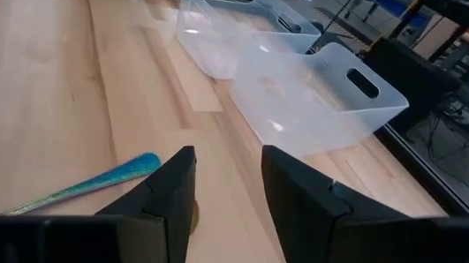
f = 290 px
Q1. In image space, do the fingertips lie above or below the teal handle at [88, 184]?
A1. above

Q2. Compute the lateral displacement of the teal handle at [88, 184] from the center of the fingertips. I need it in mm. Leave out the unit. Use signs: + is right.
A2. -99

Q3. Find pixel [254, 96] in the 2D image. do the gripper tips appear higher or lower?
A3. lower

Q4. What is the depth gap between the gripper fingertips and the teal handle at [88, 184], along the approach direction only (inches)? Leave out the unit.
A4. 3.3

